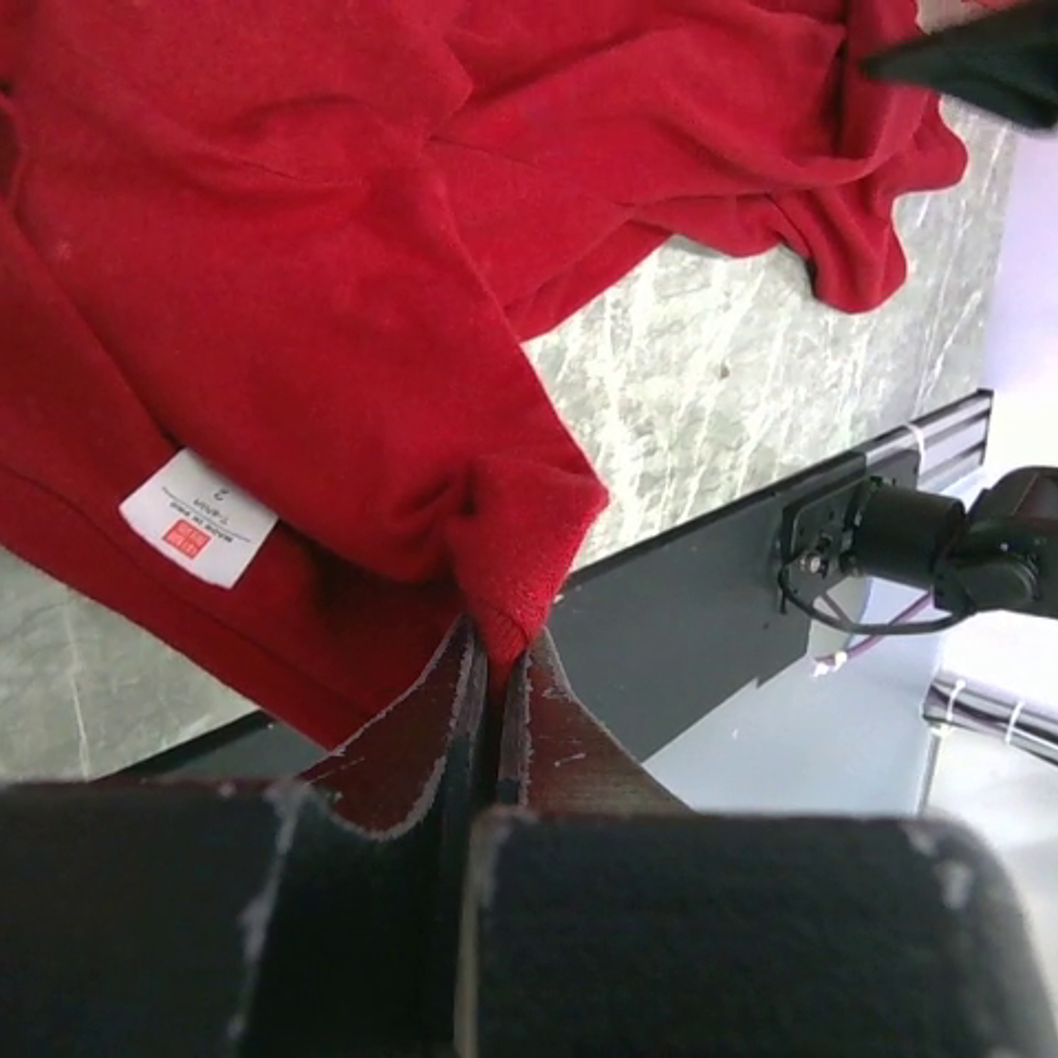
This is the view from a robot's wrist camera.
(1) Is the horizontal gap from the fabric located at (265, 236) to the right edge bigger than half the image width?
Solution: yes
(2) If someone blew on the fabric located at (265, 236) from the side facing the middle of the photo, which way would it drift in the image, left or right?
Solution: left
